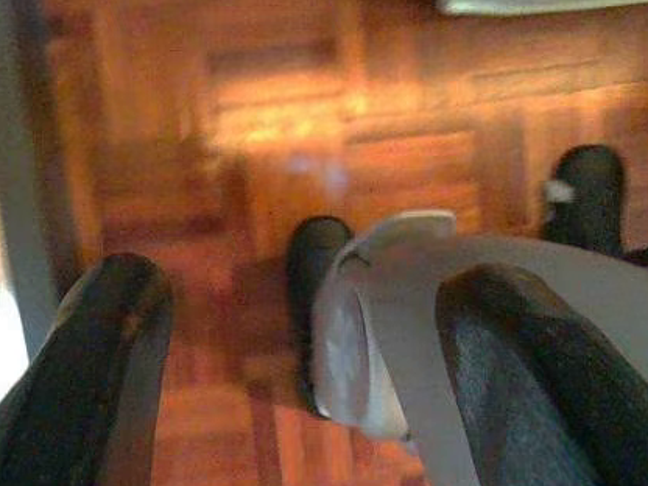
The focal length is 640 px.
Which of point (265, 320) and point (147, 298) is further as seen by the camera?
point (265, 320)

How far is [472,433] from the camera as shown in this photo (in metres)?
0.096

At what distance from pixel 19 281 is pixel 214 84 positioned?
0.255m

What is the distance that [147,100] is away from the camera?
0.599 meters

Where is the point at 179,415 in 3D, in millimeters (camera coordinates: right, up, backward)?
(-150, -183, -649)

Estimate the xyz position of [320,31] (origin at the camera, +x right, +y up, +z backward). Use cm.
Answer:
(-0.3, 19.9, -60.4)

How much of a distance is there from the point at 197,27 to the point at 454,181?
0.954 ft

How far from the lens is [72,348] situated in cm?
7.0

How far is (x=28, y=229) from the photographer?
512 mm

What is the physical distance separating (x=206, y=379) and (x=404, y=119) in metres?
0.330

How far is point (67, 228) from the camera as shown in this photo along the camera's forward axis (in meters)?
0.587

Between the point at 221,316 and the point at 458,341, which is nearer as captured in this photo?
the point at 458,341

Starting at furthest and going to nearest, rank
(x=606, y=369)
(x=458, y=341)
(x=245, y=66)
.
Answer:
1. (x=245, y=66)
2. (x=458, y=341)
3. (x=606, y=369)

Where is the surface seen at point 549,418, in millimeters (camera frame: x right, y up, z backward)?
(25, -19, -71)

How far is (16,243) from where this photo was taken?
0.501 metres

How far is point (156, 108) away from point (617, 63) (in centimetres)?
44.5

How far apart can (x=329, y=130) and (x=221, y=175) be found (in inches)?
4.47

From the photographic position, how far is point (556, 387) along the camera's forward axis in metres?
0.071

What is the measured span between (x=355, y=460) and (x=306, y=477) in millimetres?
56

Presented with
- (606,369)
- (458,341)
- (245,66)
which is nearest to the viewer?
(606,369)

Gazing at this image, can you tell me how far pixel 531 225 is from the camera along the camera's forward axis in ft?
2.147

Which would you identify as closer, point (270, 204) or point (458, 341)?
point (458, 341)

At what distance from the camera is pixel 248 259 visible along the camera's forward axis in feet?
2.064
